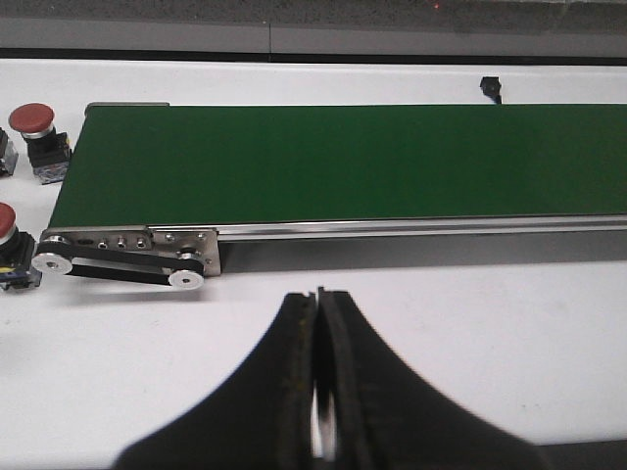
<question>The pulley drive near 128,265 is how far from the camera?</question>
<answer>379 millimetres</answer>
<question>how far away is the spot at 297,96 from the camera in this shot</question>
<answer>606 millimetres</answer>
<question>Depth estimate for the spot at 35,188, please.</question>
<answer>485 millimetres</answer>
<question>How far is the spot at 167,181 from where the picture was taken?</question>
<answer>408 millimetres</answer>
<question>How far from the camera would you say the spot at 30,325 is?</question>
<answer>391 millimetres</answer>
